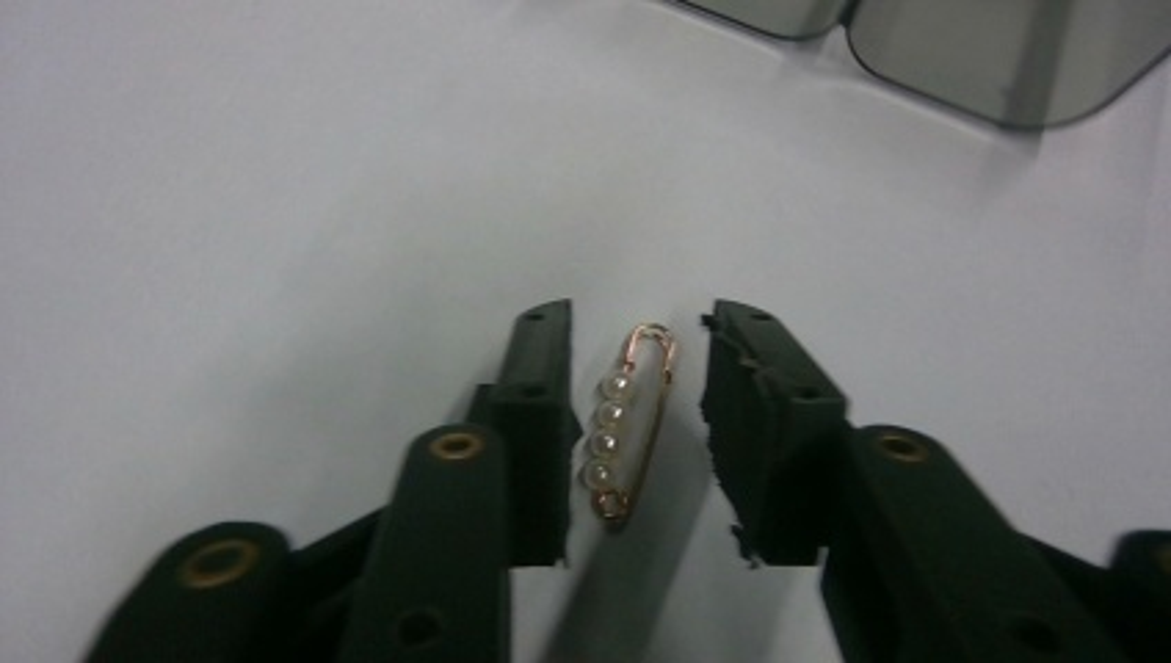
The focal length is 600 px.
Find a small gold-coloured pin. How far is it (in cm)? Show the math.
Position in the image: (628, 421)
Edges: (599, 518), (650, 325)
Size in the image = sqrt((650 - 599)**2 + (518 - 325)**2) = 200 px
Physical size ~ 3.9 cm
Depth = focal length * physical size / size in the image = 600 * 3.9 / 200 = 11.7 cm
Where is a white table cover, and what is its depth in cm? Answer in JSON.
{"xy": [280, 180], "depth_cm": 13.3}
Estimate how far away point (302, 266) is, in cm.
12.5
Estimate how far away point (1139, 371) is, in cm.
12.4
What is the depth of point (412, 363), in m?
0.118
